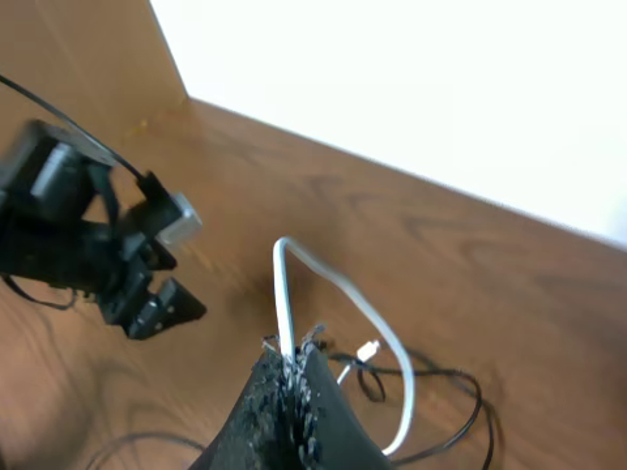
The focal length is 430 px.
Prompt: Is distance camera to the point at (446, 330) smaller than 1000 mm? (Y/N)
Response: Y.

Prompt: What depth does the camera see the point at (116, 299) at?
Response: 379 mm.

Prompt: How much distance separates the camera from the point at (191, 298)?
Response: 413 mm.

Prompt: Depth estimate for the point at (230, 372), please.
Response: 558 mm.

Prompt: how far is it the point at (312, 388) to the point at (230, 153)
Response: 857 mm.

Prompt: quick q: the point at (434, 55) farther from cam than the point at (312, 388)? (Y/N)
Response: Y.

